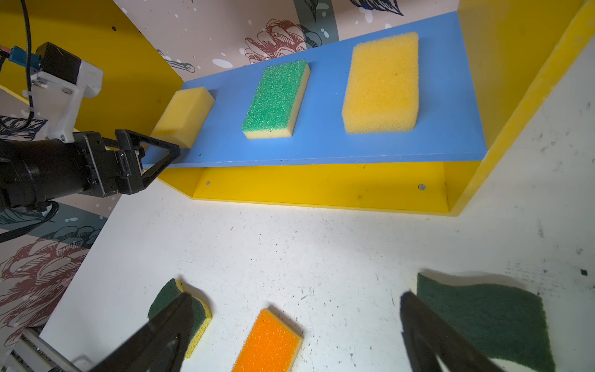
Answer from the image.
- From the camera's view, to reach the orange-topped sponge seen at x=271, y=345, which way must the coarse green-topped sponge seen at x=494, y=314 travel horizontally?
- left
- Along the gripper's pointing axis, does a displacement of 0.2 m bring the fingertips beyond the plane level with the orange-topped sponge seen at x=271, y=345?
- yes
